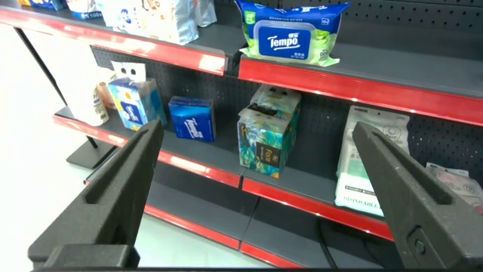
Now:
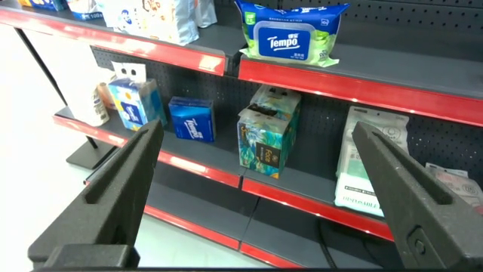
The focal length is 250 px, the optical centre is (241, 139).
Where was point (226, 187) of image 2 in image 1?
[226, 186]
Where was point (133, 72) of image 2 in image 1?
[133, 72]
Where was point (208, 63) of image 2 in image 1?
[208, 62]
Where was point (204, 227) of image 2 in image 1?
[205, 226]
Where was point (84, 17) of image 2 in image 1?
[83, 16]
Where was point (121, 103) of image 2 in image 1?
[121, 102]
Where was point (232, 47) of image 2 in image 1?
[232, 46]
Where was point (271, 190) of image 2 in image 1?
[271, 190]
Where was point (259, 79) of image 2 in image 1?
[259, 79]
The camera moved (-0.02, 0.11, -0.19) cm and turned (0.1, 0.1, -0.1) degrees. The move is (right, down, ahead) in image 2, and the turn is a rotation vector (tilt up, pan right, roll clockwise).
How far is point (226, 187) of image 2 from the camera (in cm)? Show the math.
Same point in image 1: (226, 186)
Lens distortion: small
Without the rotation = (226, 186) rotated by (-0.1, -0.1, 0.1) degrees = (225, 186)
Parallax in x = 225 - 226 = -1 px, too small to triangulate
Estimated depth: about 115.8 cm
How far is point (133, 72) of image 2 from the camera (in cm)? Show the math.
Same point in image 1: (133, 72)
Lens distortion: small
Without the rotation = (133, 72) rotated by (-0.1, -0.1, 0.1) degrees = (133, 72)
Parallax in x = 133 - 133 = 0 px, too small to triangulate
Estimated depth: about 81.8 cm
